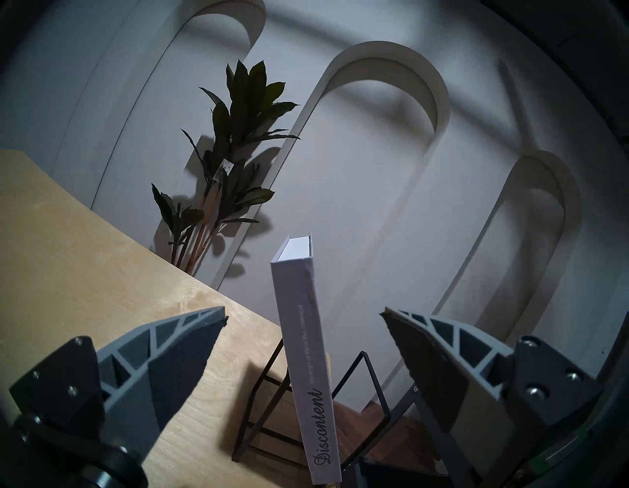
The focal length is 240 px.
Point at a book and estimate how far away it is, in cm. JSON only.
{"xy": [291, 265], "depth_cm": 16.8}
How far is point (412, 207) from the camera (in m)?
1.377
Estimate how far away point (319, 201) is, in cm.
158.8
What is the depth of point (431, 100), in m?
1.478
